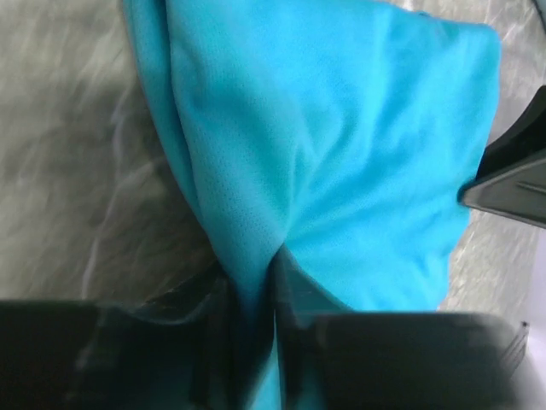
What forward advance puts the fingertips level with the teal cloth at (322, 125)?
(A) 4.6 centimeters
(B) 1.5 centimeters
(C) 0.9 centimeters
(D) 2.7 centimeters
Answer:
(A)
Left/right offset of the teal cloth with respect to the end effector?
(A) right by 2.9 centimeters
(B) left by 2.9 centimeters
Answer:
(A)
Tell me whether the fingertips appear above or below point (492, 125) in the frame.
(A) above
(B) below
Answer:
(B)
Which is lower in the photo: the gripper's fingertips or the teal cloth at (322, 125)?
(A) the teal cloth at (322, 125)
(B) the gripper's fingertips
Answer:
(B)
